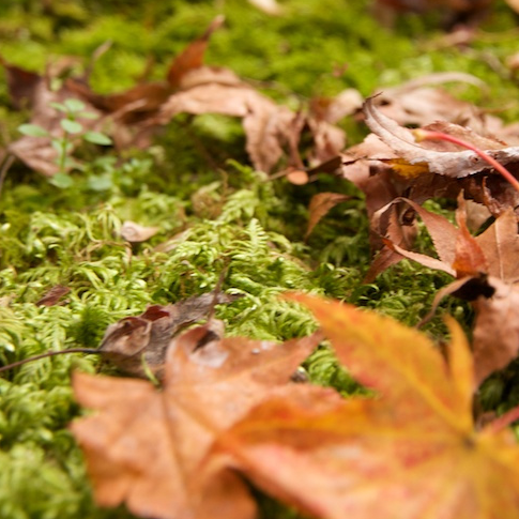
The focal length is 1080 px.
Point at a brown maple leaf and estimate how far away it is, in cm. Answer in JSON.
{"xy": [185, 430], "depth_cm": 18.3}
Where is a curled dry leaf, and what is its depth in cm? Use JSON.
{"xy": [223, 100], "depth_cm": 28.0}
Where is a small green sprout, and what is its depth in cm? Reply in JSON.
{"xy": [67, 137], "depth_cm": 26.8}
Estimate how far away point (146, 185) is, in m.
0.269
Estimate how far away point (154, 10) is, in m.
0.354
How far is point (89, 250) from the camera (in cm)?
24.1
